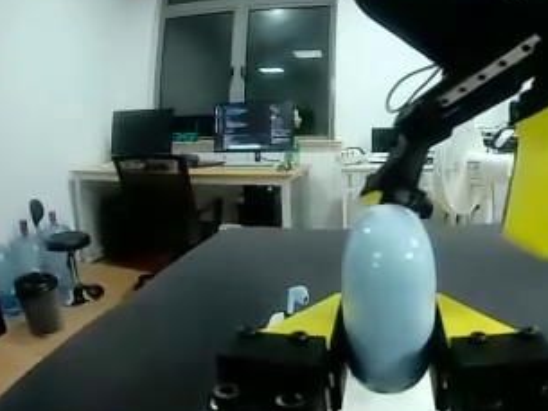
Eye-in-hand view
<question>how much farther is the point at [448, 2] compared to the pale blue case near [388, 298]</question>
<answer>37 millimetres</answer>
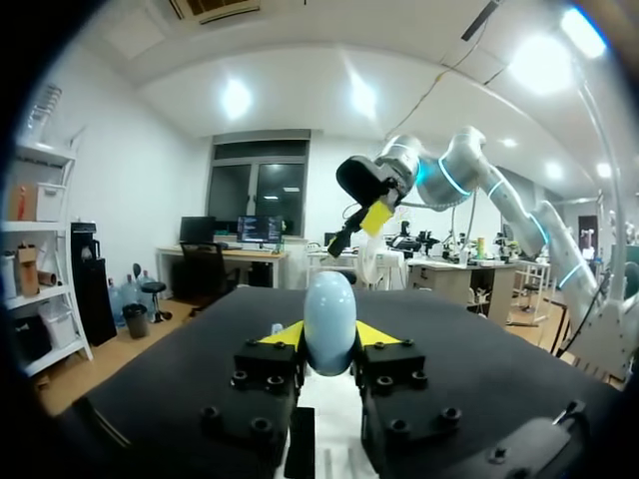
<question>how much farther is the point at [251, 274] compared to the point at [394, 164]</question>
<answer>1780 millimetres</answer>
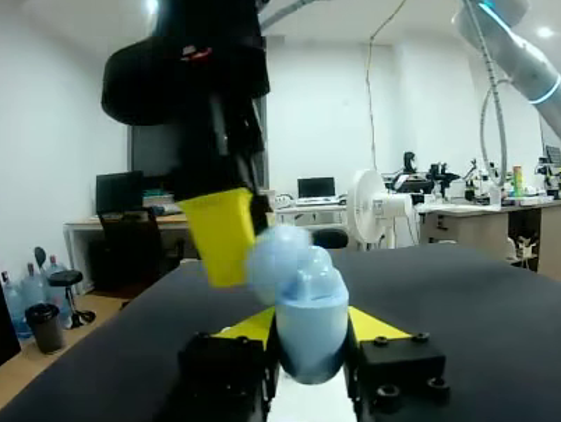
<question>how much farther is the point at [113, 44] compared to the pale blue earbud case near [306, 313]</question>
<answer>2148 millimetres</answer>
